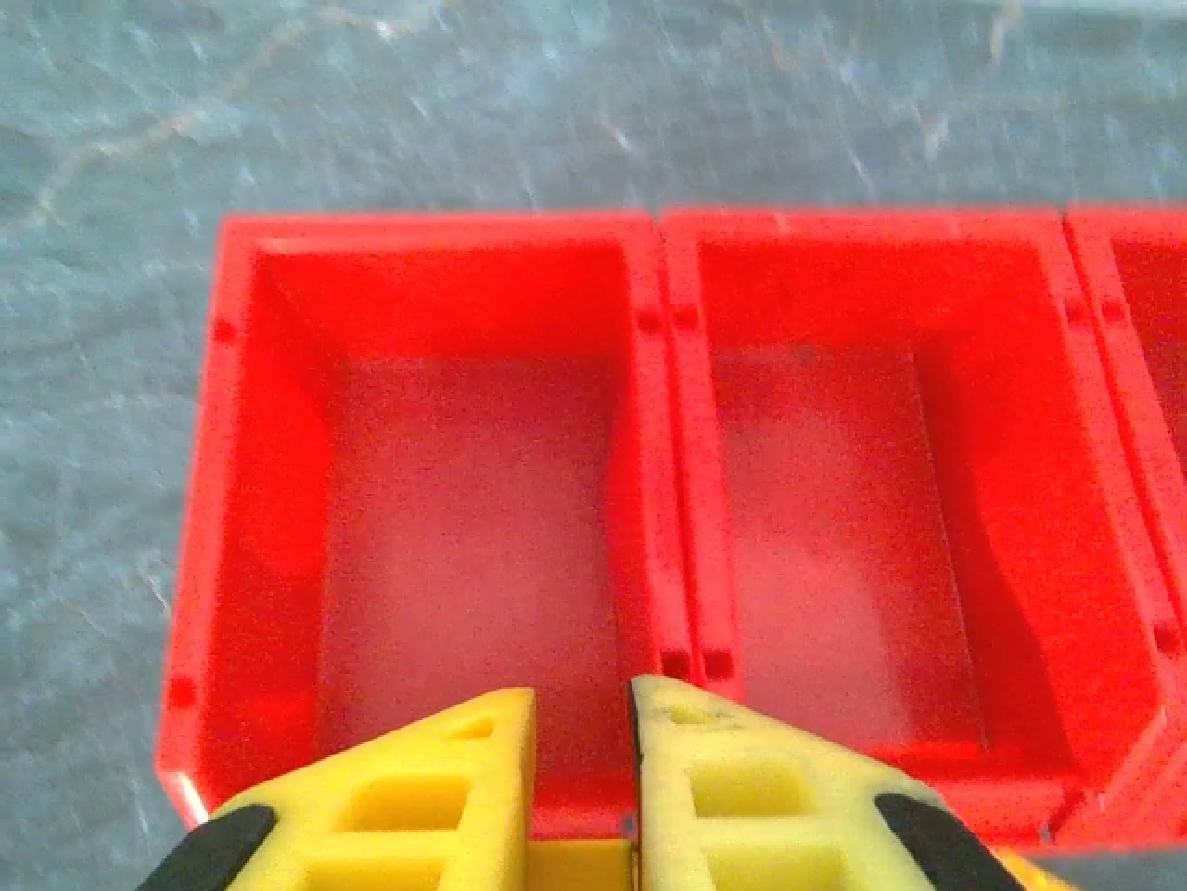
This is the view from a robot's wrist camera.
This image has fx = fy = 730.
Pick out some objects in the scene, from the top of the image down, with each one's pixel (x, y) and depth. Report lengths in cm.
- red plastic bin: [1132, 262]; 22.1 cm
- red plastic bin: [433, 470]; 25.8 cm
- red plastic bin: [917, 541]; 25.9 cm

